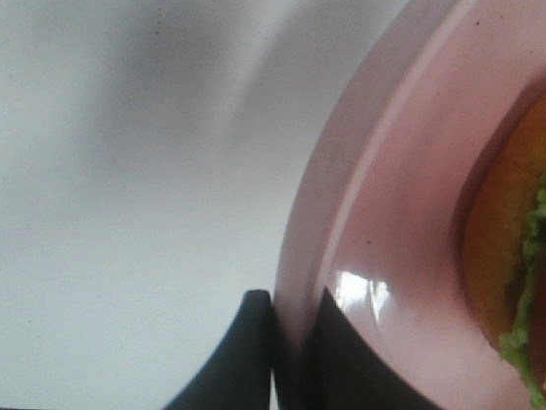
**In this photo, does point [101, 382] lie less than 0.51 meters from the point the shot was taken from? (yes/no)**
yes

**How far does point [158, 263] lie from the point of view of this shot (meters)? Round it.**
Roughly 0.21 meters.

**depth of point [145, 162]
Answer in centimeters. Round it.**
It's 19 centimeters away.

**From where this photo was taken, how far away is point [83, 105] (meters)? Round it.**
The depth is 0.17 meters.

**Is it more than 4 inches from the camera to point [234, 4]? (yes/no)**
yes

